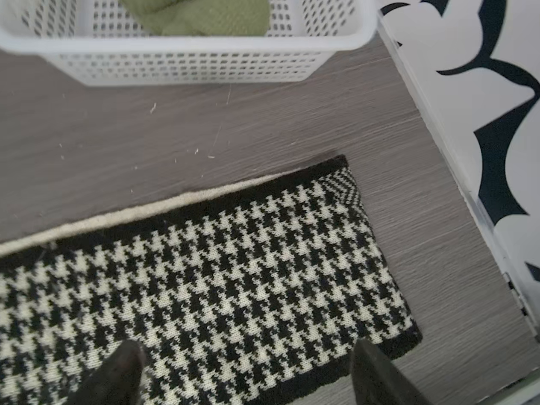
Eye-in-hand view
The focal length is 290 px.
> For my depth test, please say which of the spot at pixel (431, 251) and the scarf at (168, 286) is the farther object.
the spot at pixel (431, 251)
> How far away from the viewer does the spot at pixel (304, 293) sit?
around 302 mm
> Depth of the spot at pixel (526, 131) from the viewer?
around 326 mm
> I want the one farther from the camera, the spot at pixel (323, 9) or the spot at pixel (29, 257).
the spot at pixel (323, 9)
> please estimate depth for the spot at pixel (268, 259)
around 304 mm
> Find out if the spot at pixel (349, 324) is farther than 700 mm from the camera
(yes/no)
no
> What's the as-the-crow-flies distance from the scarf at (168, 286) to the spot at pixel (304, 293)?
around 138 mm
